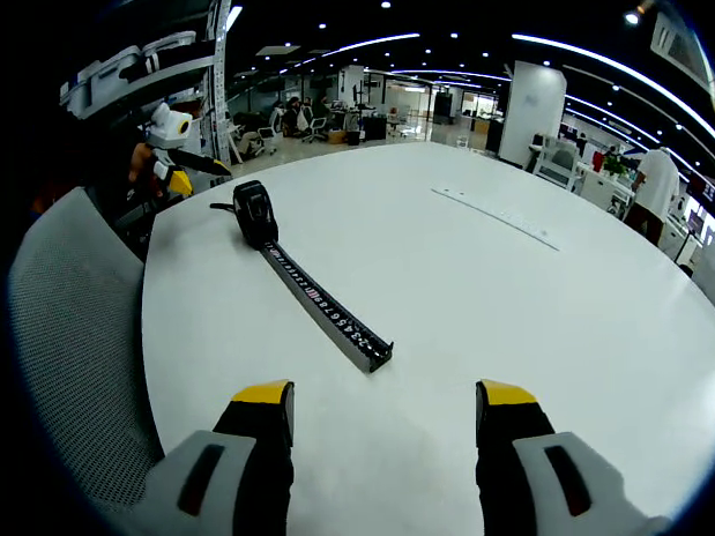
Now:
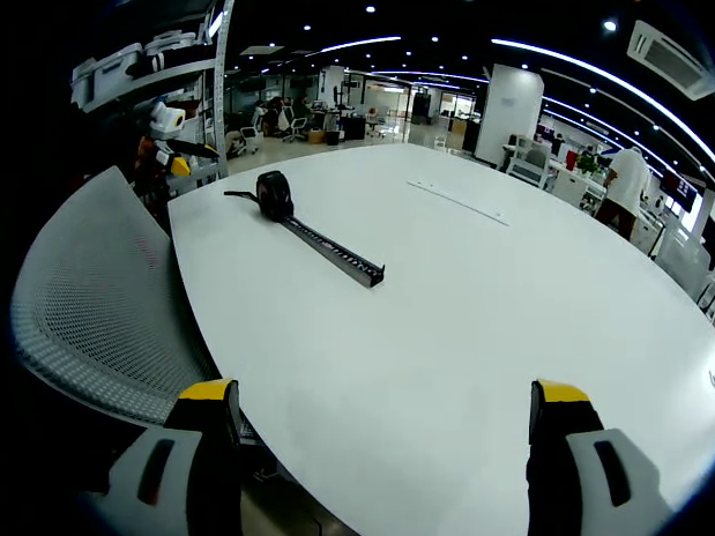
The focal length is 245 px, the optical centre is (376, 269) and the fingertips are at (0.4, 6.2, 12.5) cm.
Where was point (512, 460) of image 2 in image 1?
out of view
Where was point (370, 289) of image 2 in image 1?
[368, 375]
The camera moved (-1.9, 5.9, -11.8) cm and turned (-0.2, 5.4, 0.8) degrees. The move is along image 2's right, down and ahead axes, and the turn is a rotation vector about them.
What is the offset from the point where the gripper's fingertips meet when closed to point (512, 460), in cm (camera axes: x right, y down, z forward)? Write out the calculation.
Match in image 1: out of view, so can't triangulate
Depth by eye ≈ 14.9 cm
Right of the camera ≈ 12.7 cm
Down from the camera ≈ 17.7 cm
From the fingertips = (right, down, depth) − fingertips = (12.7, 17.7, 14.9) − (0.4, 6.2, 12.5) = (12.3, 11.5, 2.4) cm
Between the fingers? no
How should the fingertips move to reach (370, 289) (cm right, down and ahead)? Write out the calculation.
Match in image 1: (368, 375)
Lens distortion: small
With the camera's turn undone = (368, 375) rotated by (0.2, -5.4, -0.8) degrees = (346, 375)
Parallax in y = 375 − 289 = 86 px
Pixels from centre = 375 − 269 = 106 px
Depth = (focal length × move down − pixels from centre × move ahead) / parallax = (245 × 5.9 − 106 × (-11.8)) / 86 = (1445.5 − (-1250.8)) / 86 = 2696.3 / 86 = 31.4 cm
Right of the camera = (x − centre x) × depth / focal length = (370 − 376) × 31.4 / 245 = -0.8 cm
Down from the camera = (y − centre y) × depth / focal length = (289 − 269) × 31.4 / 245 = 2.6 cm
From the fingertips = (right, down, depth) − fingertips = (-0.8, 2.6, 31.4) − (0.4, 6.2, 12.5) = (-1.2, -3.6, 18.9) cm
Between the fingers? no
